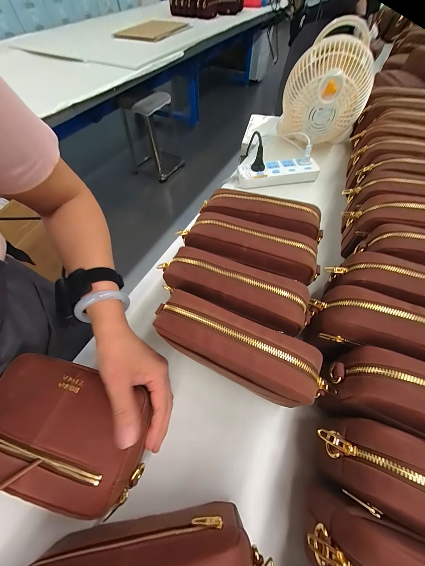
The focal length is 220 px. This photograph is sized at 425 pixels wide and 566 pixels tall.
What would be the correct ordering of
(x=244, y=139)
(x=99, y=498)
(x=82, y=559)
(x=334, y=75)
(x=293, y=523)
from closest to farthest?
(x=82, y=559)
(x=99, y=498)
(x=293, y=523)
(x=334, y=75)
(x=244, y=139)

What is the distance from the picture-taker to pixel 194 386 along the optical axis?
0.31m

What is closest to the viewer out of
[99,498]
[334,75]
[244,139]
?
[99,498]

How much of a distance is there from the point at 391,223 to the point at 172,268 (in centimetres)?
32.9

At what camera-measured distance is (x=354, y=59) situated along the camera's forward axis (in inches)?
18.86

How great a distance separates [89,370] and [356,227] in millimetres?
458

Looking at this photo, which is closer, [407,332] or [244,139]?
[407,332]

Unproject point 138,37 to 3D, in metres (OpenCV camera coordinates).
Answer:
(-0.532, -1.775, 1.553)

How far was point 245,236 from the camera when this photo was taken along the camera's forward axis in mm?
297

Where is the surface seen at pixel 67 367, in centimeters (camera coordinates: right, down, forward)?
(-18.2, 10.6, 26.9)

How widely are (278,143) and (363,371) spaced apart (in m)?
0.71

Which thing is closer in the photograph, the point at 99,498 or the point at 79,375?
the point at 99,498

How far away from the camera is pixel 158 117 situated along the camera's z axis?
7.442ft

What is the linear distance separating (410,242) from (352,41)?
48.9 centimetres

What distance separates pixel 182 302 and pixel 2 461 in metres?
0.24

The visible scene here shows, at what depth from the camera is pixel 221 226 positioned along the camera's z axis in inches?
12.11

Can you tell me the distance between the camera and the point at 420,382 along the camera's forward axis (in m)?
0.20

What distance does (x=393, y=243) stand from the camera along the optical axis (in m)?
0.30

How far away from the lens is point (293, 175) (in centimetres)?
55.2

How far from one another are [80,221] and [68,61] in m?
2.32

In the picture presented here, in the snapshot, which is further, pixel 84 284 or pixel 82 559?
pixel 84 284

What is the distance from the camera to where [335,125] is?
0.55 m

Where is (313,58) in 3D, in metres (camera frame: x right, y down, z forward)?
(0.231, -0.517, 0.495)
